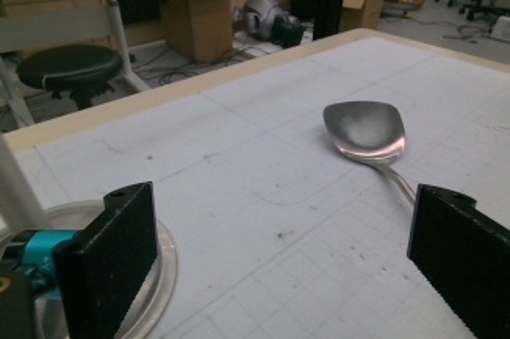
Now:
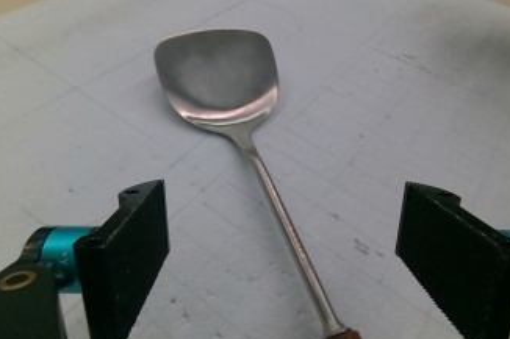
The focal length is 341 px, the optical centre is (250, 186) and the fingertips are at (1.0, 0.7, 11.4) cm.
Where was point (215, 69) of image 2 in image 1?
[361, 124]
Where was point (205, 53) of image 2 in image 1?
[355, 115]
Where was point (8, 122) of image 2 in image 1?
[232, 146]
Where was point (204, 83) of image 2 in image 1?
[354, 132]
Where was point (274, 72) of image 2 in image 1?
[402, 129]
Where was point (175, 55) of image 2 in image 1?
[336, 114]
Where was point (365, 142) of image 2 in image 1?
[472, 179]
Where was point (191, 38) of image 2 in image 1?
[345, 105]
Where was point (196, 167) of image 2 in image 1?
[354, 181]
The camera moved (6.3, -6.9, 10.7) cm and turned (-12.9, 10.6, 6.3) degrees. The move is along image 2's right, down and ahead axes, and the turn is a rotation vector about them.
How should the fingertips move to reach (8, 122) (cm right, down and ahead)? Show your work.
Same point in image 1: (232, 146)
Lens distortion: small
With the camera's turn undone = (232, 146) rotated by (12.9, -10.6, -6.3) degrees = (155, 68)
Parallax in x = 155 - 8 = 147 px
Pixels from centre = 155 - 250 = -95 px
Depth = (focal length · move right - pixels from centre · move ahead) / parallax = (341 · 6.3 - (-95) · 10.7) / 147 = (2148.3 - (-1016.5)) / 147 = 3164.8 / 147 = 21.5 cm
Right of the camera ≈ -15.4 cm
Down from the camera ≈ -4.1 cm
From the fingertips = (right, down, depth) - fingertips = (-15.4, -4.1, 21.5) - (1.0, 0.7, 11.4) = (-16.4, -4.8, 10.1) cm
Would the fingertips close on that exact spot? no
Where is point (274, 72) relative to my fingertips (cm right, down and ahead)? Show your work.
Same point in image 1: (402, 129)
Lens distortion: small
With the camera's turn undone = (402, 129) rotated by (12.9, -10.6, -6.3) degrees = (328, 38)
Parallax in x = 328 - 274 = 54 px
Pixels from centre = 328 - 250 = 78 px
Depth = (focal length · move right - pixels from centre · move ahead) / parallax = (341 · 6.3 - 78 · 10.7) / 54 = (2148.3 - 834.6) / 54 = 1313.7 / 54 = 24.3 cm
Right of the camera = (x - centre x) · depth / focal length = (274 - 250) · 24.3 / 341 = 1.7 cm
Down from the camera = (y - centre y) · depth / focal length = (72 - 186) · 24.3 / 341 = -8.1 cm
From the fingertips = (right, down, depth) - fingertips = (1.7, -8.1, 24.3) - (1.0, 0.7, 11.4) = (0.7, -8.8, 12.9) cm
Would the fingertips close on that exact spot? no
